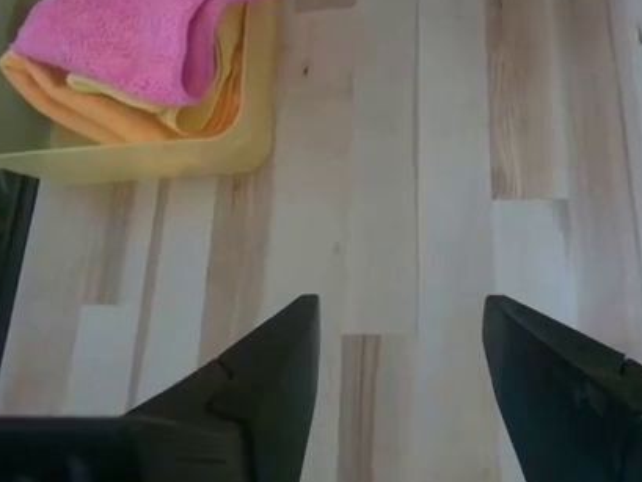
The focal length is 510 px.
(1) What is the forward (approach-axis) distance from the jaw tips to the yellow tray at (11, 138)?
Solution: 238 mm.
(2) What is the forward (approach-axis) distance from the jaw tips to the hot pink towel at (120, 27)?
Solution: 210 mm.
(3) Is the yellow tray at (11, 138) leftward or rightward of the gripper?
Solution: Left.
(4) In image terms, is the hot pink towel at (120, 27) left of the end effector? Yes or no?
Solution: Yes.
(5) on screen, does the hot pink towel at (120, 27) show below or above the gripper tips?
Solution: Above.
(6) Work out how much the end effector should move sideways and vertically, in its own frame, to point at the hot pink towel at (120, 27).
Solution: 144 mm to the left and 61 mm up.
